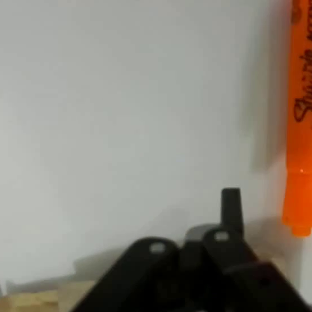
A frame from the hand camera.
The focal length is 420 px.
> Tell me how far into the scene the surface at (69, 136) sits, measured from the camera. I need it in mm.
About 205 millimetres.
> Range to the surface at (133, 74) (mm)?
About 200 millimetres.
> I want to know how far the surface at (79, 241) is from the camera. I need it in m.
About 0.208 metres.
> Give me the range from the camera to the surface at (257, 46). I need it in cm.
About 19.4 centimetres.
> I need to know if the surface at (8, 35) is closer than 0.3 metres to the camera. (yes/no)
Yes.
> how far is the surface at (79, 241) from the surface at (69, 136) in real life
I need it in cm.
About 5.1 centimetres.
